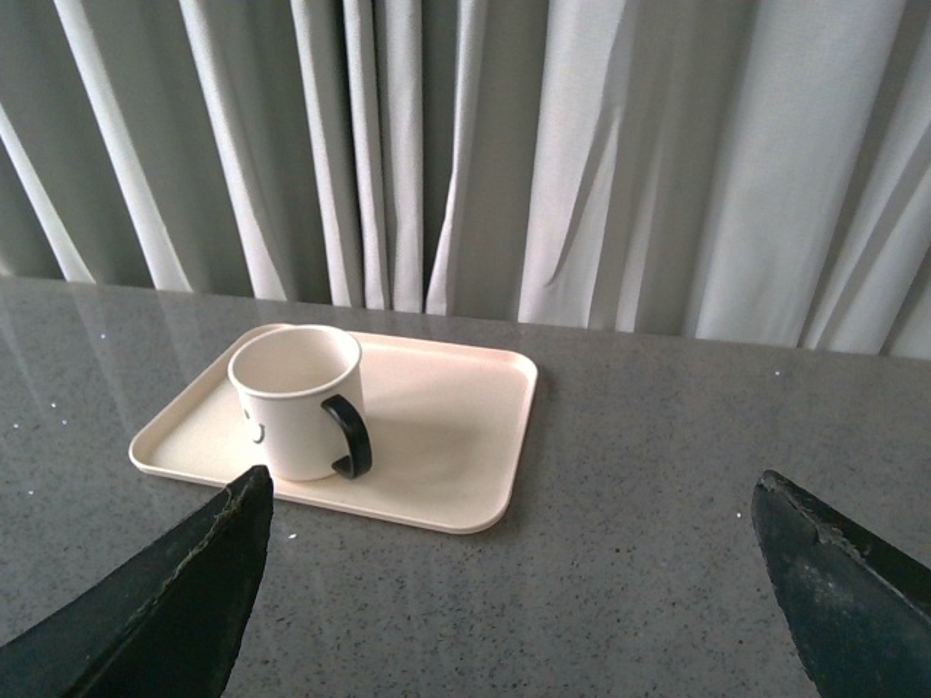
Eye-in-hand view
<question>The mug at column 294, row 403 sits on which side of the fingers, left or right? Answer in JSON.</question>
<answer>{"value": "left"}</answer>
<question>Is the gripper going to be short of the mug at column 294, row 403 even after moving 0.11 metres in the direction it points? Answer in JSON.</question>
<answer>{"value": true}</answer>
